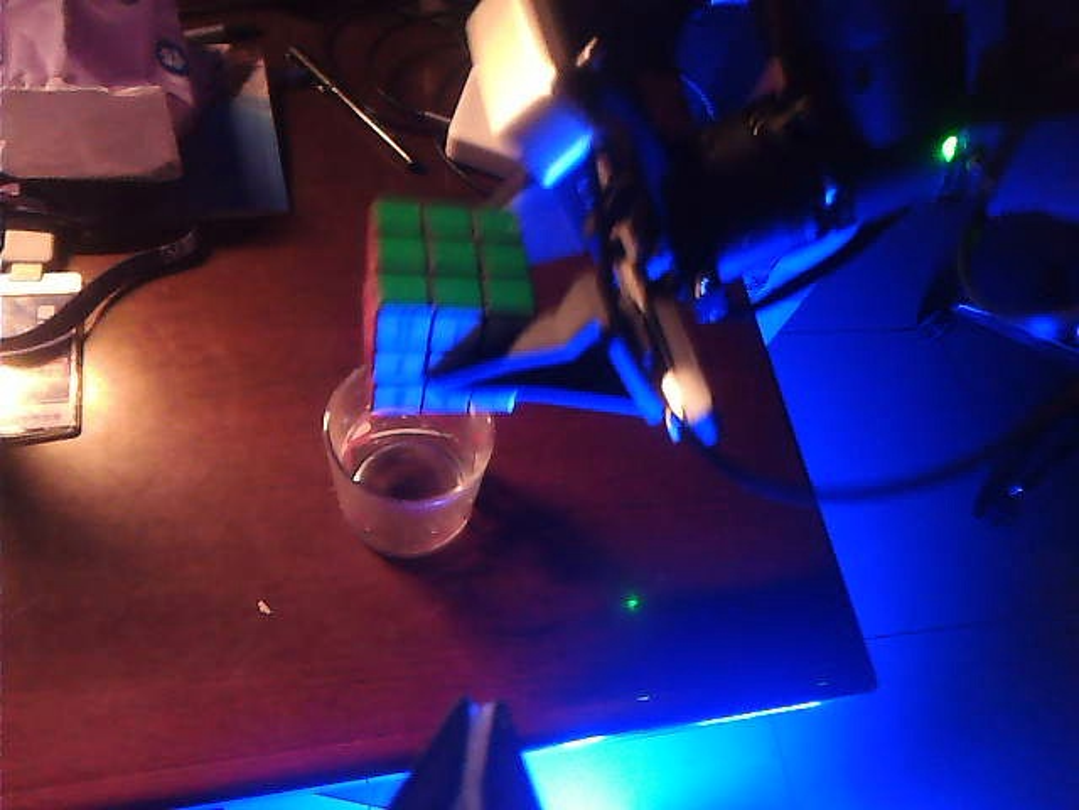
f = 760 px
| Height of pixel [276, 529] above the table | 0 millimetres. |
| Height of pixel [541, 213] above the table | 183 millimetres. |
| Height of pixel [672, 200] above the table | 229 millimetres. |
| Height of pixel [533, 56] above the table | 283 millimetres. |
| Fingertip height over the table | 320 millimetres. |
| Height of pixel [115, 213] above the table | 15 millimetres. |
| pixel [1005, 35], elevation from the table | 302 millimetres. |
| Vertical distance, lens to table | 421 millimetres. |
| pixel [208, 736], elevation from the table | 0 millimetres. |
